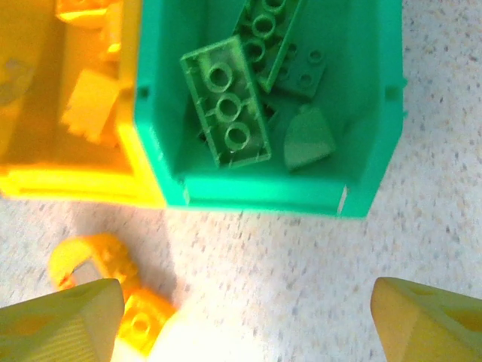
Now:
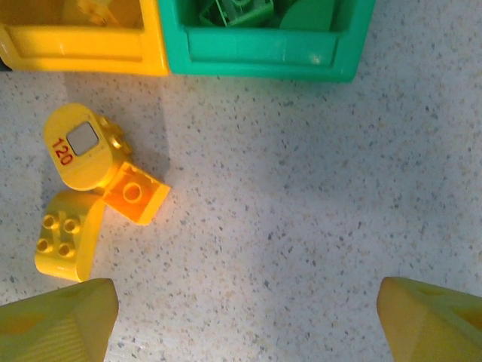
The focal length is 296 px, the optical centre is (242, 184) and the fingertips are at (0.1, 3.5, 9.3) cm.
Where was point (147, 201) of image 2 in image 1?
[155, 338]
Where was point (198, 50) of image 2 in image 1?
[195, 192]
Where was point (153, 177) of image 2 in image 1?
[160, 300]
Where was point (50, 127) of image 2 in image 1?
[56, 264]
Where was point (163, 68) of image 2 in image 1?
[161, 203]
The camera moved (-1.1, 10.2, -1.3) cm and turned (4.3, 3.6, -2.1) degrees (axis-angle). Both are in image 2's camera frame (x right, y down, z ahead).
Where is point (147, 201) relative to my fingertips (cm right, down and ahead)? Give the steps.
Same point in image 1: (155, 338)
Lens distortion: small
Without the rotation = (155, 338) rotated by (-4.3, -3.6, 2.1) degrees = (124, 367)
Shift in y = 367 - 201 = 166 px
Pixels from centre = 367 - 184 = 183 px
Depth = (focal length * move down - pixels from centre * move ahead) / shift = (296 * 10.2 - 183 * (-1.3)) / 166 = (3019.2 - (-237.9)) / 166 = 3257.1 / 166 = 19.6 cm
Right of the camera = (x - centre x) * depth / focal length = (147 - 242) * 19.6 / 296 = -6.3 cm
Down from the camera = (y - centre y) * depth / focal length = (201 - 184) * 19.6 / 296 = 1.1 cm
From the fingertips = (right, down, depth) - fingertips = (-6.3, 1.1, 19.6) - (0.1, 3.5, 9.3) = (-6.4, -2.4, 10.3) cm
Between the fingers? no
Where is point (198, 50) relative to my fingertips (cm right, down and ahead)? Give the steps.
Same point in image 1: (195, 192)
Lens distortion: small
Without the rotation = (195, 192) rotated by (-4.3, -3.6, 2.1) degrees = (175, 212)
Shift in y = 212 - 50 = 162 px
Pixels from centre = 212 - 184 = 28 px
Depth = (focal length * move down - pixels from centre * move ahead) / shift = (296 * 10.2 - 28 * (-1.3)) / 162 = (3019.2 - (-36.4)) / 162 = 3055.6 / 162 = 18.9 cm
Right of the camera = (x - centre x) * depth / focal length = (198 - 242) * 18.9 / 296 = -2.8 cm
Down from the camera = (y - centre y) * depth / focal length = (50 - 184) * 18.9 / 296 = -8.6 cm
From the fingertips = (right, down, depth) - fingertips = (-2.8, -8.6, 18.9) - (0.1, 3.5, 9.3) = (-2.9, -12.1, 9.6) cm
Between the fingers? no
